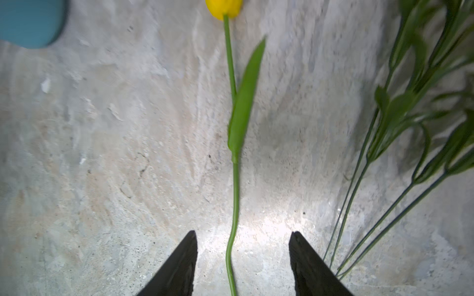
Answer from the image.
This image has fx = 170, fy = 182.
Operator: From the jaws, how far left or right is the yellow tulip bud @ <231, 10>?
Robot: 0.4 inches to the left.
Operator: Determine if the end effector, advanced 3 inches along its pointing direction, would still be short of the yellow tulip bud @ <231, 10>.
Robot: Yes.
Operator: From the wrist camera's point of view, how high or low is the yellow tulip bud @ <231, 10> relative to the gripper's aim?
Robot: 4.9 inches up.
